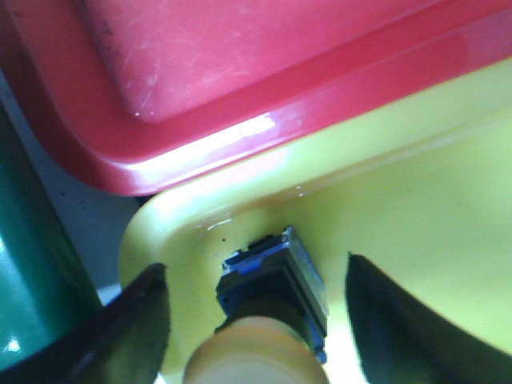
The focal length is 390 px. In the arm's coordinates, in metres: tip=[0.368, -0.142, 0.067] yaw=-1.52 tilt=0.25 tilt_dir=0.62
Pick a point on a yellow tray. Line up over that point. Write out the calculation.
Yellow tray: pixel (402, 184)
Where the gripper would land: (260, 289)
Offset right in the picture ~ 0.049 m
Offset up in the picture ~ 0.025 m
Picture right, in the arm's axes = (cos(yaw), sin(yaw)) = (cos(-1.52), sin(-1.52)) = (0.051, -0.999)
Picture up, in the arm's axes = (-sin(yaw), cos(yaw)) = (0.999, 0.051)
Move = offset right * picture right + offset up * picture up = 0.049 * (0.051, -0.999) + 0.025 * (0.999, 0.051) = (0.027, -0.048) m
Goal = tip + move = (0.368, -0.142) + (0.027, -0.048) = (0.395, -0.190) m
Length of the move = sqrt(0.027**2 + (-0.048)**2) = 0.055 m
Lined up before the move (within 0.02 m)? 0.055 >= 0.02, so no
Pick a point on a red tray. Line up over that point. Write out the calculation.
Red tray: pixel (145, 95)
Where the gripper would land: (260, 289)
Offset right in the picture ~ -0.047 m
Offset up in the picture ~ 0.061 m
Picture right, in the arm's axes = (cos(yaw), sin(yaw)) = (cos(-1.52), sin(-1.52)) = (0.051, -0.999)
Picture up, in the arm's axes = (-sin(yaw), cos(yaw)) = (0.999, 0.051)
Move = offset right * picture right + offset up * picture up = -0.047 * (0.051, -0.999) + 0.061 * (0.999, 0.051) = (0.059, 0.050) m
Goal = tip + move = (0.368, -0.142) + (0.059, 0.050) = (0.427, -0.092) m
Length of the move = sqrt(0.059**2 + 0.050**2) = 0.077 m
Lined up before the move (within 0.02 m)? 0.077 >= 0.02, so no
